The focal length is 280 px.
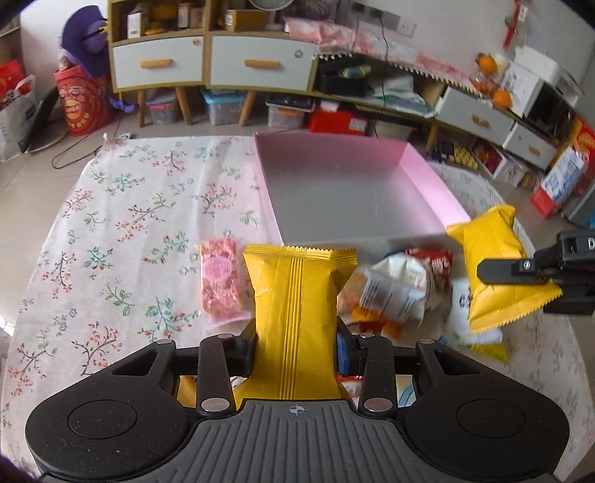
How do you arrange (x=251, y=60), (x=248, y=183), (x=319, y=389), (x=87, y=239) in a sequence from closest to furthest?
(x=319, y=389)
(x=87, y=239)
(x=248, y=183)
(x=251, y=60)

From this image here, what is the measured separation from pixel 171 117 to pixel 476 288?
119.4 cm

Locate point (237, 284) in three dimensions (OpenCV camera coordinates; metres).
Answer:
(-0.051, 0.022, 0.229)

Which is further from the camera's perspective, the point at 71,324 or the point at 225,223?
the point at 225,223

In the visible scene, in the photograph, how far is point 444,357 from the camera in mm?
83

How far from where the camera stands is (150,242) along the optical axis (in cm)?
26.7

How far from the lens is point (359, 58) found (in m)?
0.800

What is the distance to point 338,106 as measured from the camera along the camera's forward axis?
3.275ft

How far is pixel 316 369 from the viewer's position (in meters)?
0.107

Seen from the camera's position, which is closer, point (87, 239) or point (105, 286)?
point (105, 286)

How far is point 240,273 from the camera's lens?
0.239 meters

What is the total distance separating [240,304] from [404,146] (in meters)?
0.355

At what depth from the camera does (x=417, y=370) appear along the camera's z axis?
0.280ft

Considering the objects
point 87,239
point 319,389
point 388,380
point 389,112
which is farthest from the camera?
point 389,112

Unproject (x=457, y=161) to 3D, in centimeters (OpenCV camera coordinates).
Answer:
(81.6, -49.2, 120.1)

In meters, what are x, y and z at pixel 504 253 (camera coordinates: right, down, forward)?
(0.151, -0.003, 0.163)

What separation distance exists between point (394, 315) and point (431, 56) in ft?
3.927

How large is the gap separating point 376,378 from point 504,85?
1666 millimetres

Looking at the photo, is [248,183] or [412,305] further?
[248,183]

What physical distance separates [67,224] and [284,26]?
97.9 cm

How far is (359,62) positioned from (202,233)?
91.6 centimetres

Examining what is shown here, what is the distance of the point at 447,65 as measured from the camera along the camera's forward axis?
85.7 cm

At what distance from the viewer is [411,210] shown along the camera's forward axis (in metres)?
0.365
